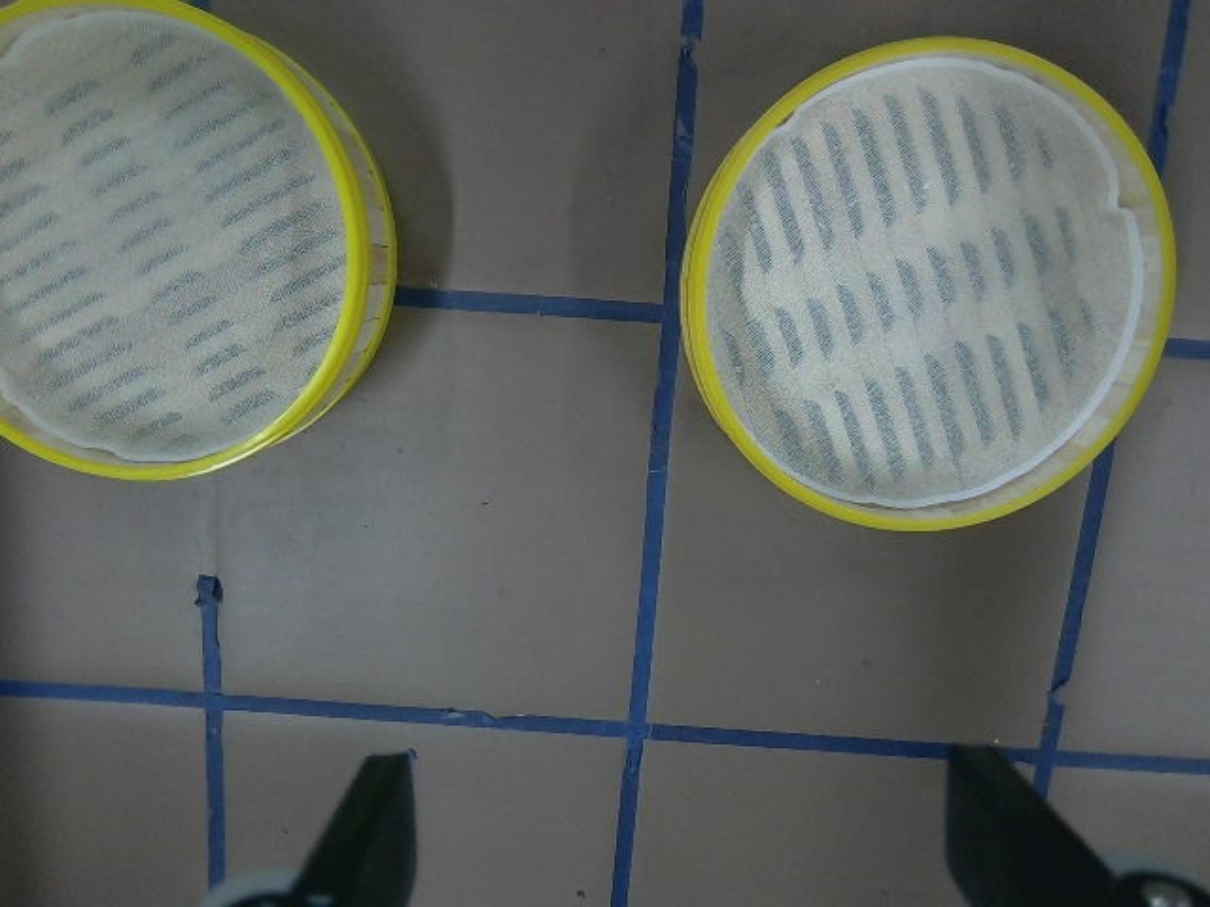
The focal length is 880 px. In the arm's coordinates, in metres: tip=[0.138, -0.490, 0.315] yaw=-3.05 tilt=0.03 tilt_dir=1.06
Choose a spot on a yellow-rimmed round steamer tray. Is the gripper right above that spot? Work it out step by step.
Yellow-rimmed round steamer tray: pixel (931, 274)
Where the gripper would land: (643, 477)
Gap right in the image ≈ 0.144 m
Gap up in the image ≈ 0.103 m
Image right, in the arm's axes = (cos(yaw), sin(yaw)) = (cos(-3.05), sin(-3.05)) = (-0.996, -0.091)
Image up, in the arm's axes = (-sin(yaw), cos(yaw)) = (0.091, -0.996)
Move = gap right × image right + gap up × image up = 0.144 × (-0.996, -0.091) + 0.103 × (0.091, -0.996) = (-0.134, -0.116) m
Target = tip + move = (0.138, -0.490) + (-0.134, -0.116) = (0.004, -0.606) m
Distance to move = √((-0.134)² + (-0.116)²) = 0.177 m
Lined up (within 0.02 m)? 0.177 ≥ 0.02, so no
